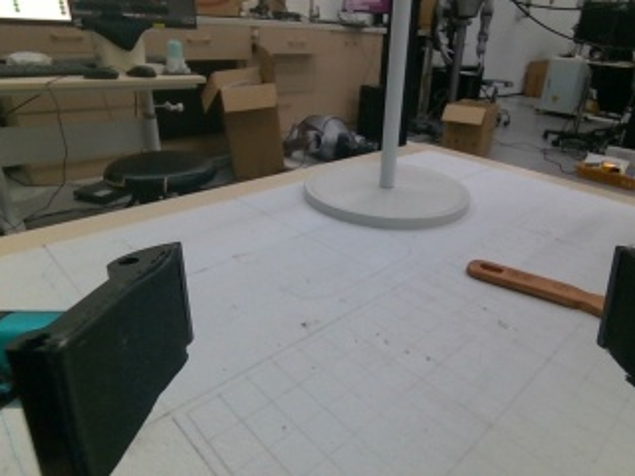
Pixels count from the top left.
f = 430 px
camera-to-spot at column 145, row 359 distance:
7.9 cm.
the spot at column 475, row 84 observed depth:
358.3 cm.
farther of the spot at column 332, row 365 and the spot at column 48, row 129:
The spot at column 48, row 129.
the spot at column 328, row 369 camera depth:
26.9 cm.
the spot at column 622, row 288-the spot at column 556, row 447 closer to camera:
The spot at column 622, row 288.
